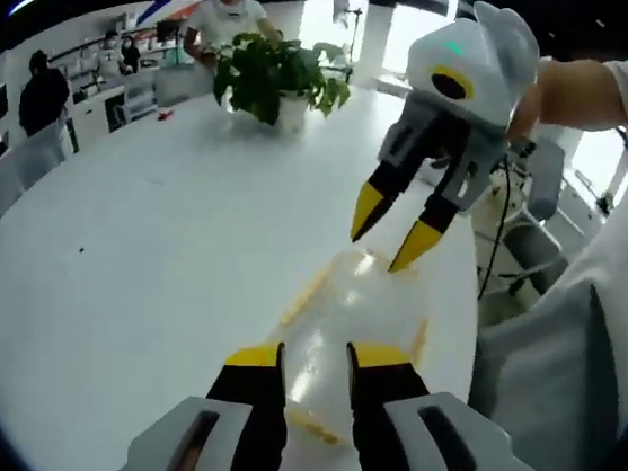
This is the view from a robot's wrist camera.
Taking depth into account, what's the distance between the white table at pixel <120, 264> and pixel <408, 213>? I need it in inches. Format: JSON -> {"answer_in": 19.5}
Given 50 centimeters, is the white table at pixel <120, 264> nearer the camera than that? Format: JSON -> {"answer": true}
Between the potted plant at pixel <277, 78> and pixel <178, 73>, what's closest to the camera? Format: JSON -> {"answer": "potted plant at pixel <277, 78>"}
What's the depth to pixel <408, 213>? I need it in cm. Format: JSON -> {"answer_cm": 42.6}
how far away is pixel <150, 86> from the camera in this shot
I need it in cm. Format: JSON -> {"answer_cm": 180.1}
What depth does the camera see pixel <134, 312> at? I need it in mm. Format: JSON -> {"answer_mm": 220}
